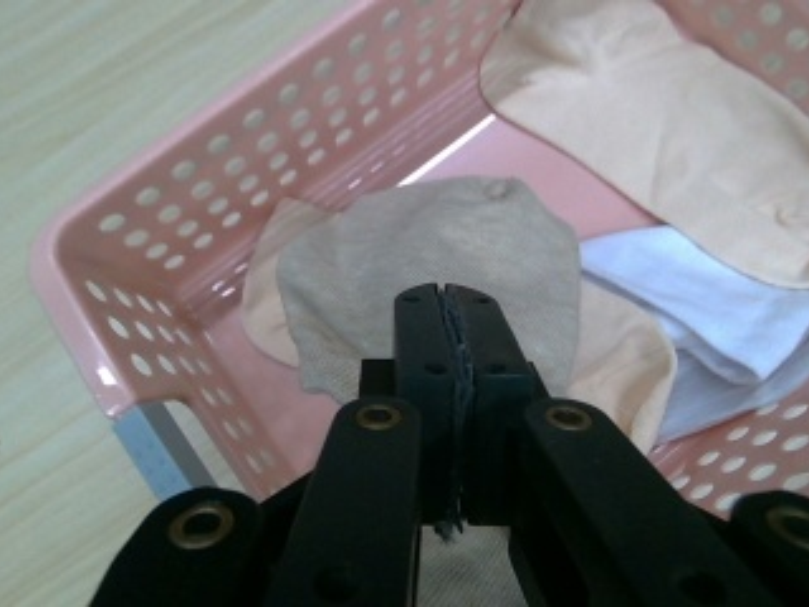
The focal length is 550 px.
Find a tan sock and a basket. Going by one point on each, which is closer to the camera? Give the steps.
Tan sock: pixel (628, 94), depth: about 25.4 cm
Basket: pixel (340, 120), depth: about 22.8 cm
Depths: 22.8 < 25.4
Answer: basket
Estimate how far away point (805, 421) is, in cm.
18.6
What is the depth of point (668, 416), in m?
0.223
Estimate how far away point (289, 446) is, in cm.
23.6
